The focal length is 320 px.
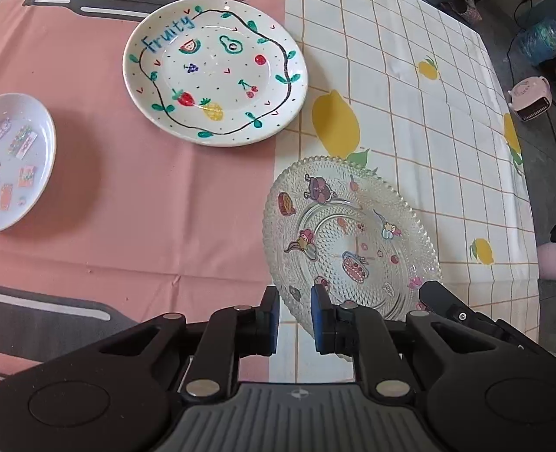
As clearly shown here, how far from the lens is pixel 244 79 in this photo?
233 mm

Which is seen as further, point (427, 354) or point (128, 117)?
point (128, 117)

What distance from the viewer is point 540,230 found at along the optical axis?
1.140 metres

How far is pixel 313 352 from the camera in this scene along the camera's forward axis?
0.722 ft

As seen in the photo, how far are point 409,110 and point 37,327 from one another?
0.374 metres

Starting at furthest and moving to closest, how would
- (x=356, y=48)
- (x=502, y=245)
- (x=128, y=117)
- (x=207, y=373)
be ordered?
1. (x=502, y=245)
2. (x=356, y=48)
3. (x=128, y=117)
4. (x=207, y=373)

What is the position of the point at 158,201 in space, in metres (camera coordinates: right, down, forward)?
(-0.078, -0.016, 0.200)

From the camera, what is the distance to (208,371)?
6.6 centimetres

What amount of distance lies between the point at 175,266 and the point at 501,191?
1.301 ft

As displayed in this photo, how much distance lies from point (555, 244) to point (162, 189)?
4.691 ft

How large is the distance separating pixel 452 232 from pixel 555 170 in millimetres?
1830

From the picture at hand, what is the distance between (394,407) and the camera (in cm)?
5.4

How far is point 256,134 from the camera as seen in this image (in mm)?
220

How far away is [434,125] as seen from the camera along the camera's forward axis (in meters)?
0.317

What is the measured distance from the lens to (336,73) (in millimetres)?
276

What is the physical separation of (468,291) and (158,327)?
31.2cm

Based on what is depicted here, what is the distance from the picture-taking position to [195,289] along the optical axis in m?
0.199

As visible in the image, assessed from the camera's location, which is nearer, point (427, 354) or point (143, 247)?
point (427, 354)

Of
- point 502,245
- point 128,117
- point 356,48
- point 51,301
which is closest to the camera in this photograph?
point 51,301

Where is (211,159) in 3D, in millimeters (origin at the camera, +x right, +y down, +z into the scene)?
(-47, -46, 218)

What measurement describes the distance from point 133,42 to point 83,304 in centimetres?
18.5

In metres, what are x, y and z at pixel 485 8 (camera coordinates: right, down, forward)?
(1.346, -1.435, 1.436)

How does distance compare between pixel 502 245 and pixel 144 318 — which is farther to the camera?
pixel 502 245
